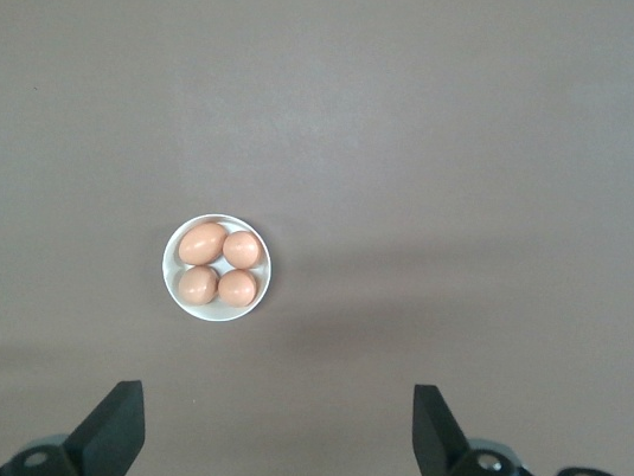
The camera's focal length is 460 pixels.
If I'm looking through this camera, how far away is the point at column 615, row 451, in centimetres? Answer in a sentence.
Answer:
The depth at the point at column 615, row 451 is 57.0cm.
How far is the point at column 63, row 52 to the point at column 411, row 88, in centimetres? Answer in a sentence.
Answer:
Between the point at column 63, row 52 and the point at column 411, row 88, the distance is 40.2cm.
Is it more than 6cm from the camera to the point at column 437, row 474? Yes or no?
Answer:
yes
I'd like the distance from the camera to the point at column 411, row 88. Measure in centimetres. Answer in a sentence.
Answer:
The point at column 411, row 88 appears at a camera distance of 51.7cm.
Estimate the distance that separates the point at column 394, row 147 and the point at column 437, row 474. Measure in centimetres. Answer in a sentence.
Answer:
The direct distance between the point at column 394, row 147 and the point at column 437, row 474 works out to 44.3cm.
